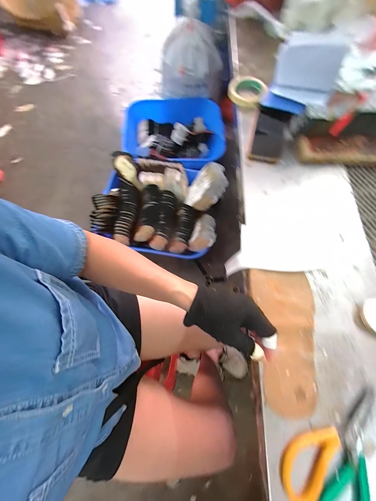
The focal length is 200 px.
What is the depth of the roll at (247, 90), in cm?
52.3
